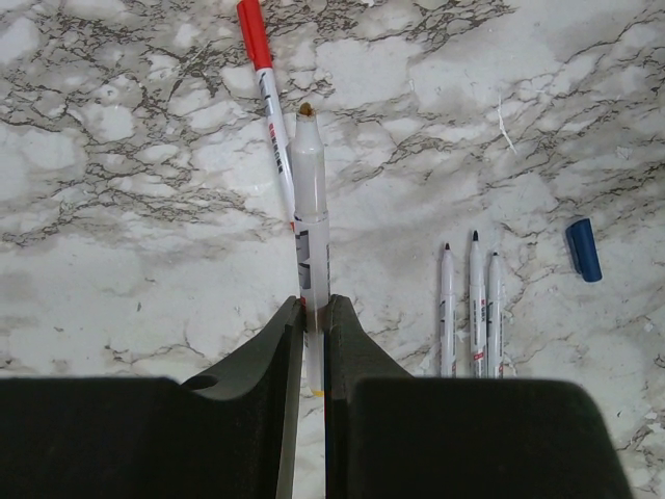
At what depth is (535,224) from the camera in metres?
0.269

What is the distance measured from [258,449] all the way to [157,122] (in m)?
0.242

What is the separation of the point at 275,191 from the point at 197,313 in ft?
0.313

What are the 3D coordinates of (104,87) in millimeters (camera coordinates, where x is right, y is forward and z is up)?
(-142, 247, 102)

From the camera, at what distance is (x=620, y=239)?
0.273 metres

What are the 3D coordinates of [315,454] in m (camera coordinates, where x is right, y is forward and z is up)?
(-0.015, 0.286, -0.141)

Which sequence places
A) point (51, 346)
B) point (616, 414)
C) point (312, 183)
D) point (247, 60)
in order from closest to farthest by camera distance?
point (312, 183), point (247, 60), point (51, 346), point (616, 414)

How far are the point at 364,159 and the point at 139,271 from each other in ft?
0.532

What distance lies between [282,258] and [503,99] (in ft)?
0.571

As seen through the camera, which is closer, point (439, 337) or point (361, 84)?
point (361, 84)

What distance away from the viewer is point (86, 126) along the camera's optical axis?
249mm

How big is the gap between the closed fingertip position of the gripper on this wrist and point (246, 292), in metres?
0.130

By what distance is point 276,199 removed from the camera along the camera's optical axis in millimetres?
260

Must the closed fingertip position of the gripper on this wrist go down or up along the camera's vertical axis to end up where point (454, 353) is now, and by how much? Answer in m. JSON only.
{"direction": "down", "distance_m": 0.048}

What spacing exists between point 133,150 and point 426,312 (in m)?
0.216

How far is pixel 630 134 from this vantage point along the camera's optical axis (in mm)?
263

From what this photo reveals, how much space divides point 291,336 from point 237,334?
17.7cm

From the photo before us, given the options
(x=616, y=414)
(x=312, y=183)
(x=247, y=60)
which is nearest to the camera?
(x=312, y=183)

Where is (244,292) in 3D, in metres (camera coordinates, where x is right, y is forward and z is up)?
(-0.060, 0.268, -0.025)

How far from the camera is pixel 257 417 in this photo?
0.059m

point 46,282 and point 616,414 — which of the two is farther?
point 616,414

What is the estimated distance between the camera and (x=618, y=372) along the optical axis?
11.30 inches

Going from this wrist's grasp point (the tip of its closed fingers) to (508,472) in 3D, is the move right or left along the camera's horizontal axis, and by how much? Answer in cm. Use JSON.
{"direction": "right", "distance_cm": 2.0}

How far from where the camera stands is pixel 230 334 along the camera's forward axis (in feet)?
0.891

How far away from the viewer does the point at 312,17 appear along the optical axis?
24.6 cm

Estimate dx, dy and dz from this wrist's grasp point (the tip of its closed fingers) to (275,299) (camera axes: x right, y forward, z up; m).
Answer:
(-0.033, 0.120, -0.011)
